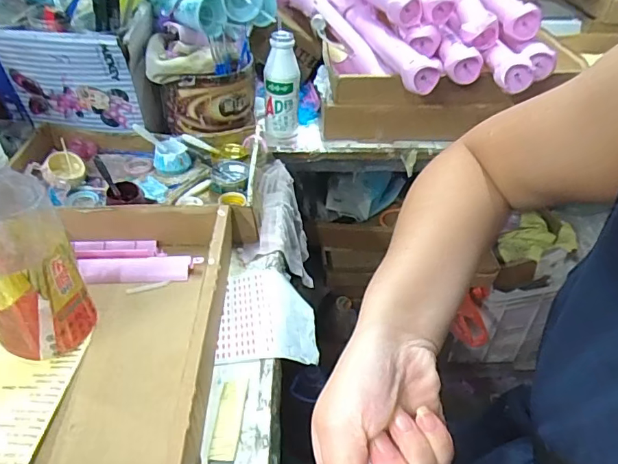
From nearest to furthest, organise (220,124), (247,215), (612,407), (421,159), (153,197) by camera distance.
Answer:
1. (612,407)
2. (247,215)
3. (153,197)
4. (220,124)
5. (421,159)

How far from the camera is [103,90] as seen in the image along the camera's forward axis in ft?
1.981

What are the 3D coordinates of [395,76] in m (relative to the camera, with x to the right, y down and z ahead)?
(0.123, -0.221, 0.690)

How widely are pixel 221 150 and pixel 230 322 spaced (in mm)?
286

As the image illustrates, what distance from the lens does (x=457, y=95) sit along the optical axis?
2.300ft

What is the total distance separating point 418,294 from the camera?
1.006 feet

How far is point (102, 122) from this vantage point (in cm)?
63.9

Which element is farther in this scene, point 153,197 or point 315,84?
point 315,84

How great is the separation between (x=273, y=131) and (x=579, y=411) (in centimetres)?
58.2

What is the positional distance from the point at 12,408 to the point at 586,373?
385 mm

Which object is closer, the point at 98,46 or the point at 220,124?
the point at 98,46

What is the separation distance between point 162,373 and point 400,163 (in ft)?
1.554

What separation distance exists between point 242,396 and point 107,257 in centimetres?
21.3

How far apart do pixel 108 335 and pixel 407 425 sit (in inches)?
11.39

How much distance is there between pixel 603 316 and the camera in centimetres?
22.6

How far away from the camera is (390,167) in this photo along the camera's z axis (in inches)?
29.32

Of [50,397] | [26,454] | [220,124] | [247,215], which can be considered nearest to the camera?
[26,454]

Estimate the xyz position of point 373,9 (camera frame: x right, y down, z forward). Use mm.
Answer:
(103, -352, 770)

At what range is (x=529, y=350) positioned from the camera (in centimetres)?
122.0

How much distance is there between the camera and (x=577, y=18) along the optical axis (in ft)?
3.654

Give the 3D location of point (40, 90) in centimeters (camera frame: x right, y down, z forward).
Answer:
(-32.7, -17.2, 60.2)

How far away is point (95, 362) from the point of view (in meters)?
0.413

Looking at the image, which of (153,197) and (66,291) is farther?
(153,197)
